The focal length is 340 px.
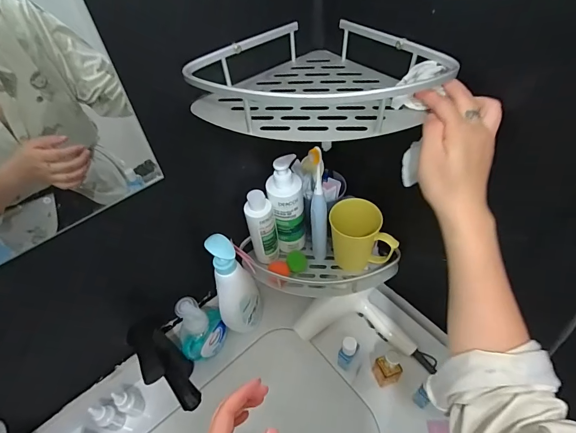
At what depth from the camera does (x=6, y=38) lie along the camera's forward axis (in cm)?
64.1

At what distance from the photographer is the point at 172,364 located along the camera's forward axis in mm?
558

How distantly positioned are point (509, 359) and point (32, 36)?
35.92 inches

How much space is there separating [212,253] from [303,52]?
1.016ft

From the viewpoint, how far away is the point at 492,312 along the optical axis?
311mm

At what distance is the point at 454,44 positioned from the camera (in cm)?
41.9

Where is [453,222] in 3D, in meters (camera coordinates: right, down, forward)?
(0.157, 0.005, 0.325)

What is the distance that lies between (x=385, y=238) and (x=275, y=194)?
0.191 meters

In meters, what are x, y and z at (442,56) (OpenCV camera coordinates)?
(0.162, -0.167, 0.359)

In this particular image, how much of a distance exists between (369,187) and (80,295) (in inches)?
22.09

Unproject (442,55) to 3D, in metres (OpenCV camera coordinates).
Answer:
(0.162, -0.168, 0.359)

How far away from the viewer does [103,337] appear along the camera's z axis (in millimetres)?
612

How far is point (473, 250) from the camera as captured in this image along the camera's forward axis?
317mm

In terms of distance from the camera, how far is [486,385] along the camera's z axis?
29.7cm

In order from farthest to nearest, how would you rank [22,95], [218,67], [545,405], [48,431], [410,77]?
[22,95], [48,431], [218,67], [410,77], [545,405]

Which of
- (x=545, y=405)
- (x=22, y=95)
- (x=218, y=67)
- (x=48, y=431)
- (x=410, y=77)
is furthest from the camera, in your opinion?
(x=22, y=95)

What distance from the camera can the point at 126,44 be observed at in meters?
0.337

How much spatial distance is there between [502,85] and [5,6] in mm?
835

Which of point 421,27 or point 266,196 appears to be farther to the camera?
point 266,196

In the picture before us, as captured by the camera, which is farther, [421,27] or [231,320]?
[231,320]

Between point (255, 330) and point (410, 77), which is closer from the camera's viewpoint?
point (410, 77)

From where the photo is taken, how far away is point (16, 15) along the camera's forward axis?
2.108 feet

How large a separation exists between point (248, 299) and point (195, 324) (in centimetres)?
10.1
